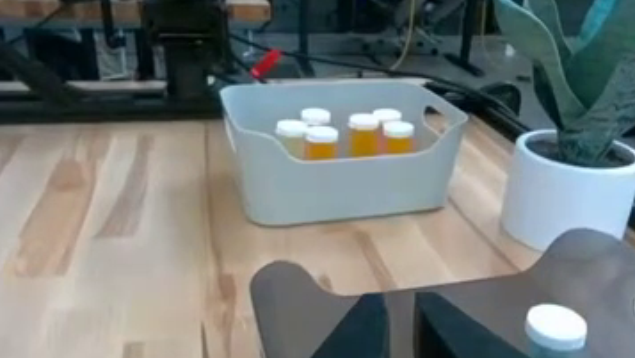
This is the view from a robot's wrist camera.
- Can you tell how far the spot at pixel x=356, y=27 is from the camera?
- roughly 476 cm
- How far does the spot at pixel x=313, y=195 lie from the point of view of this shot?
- roughly 46 cm
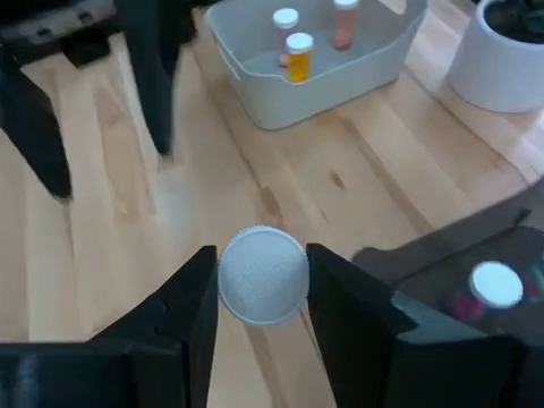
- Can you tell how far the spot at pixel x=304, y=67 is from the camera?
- roughly 39 cm
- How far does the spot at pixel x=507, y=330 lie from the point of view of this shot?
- roughly 28 cm
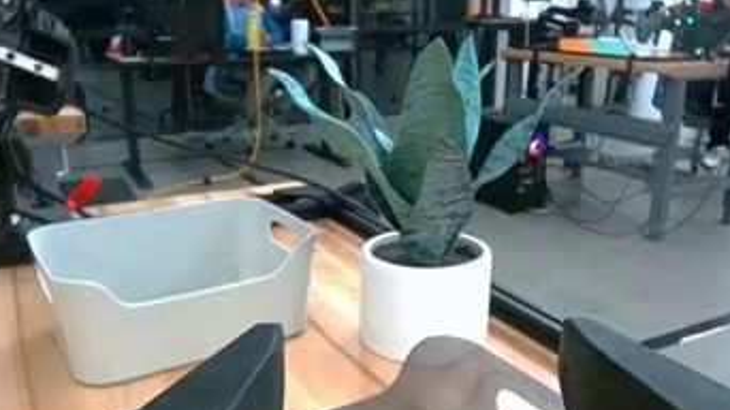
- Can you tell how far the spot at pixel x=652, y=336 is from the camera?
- roughly 239 cm
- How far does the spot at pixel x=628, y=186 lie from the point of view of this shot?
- roughly 420 cm
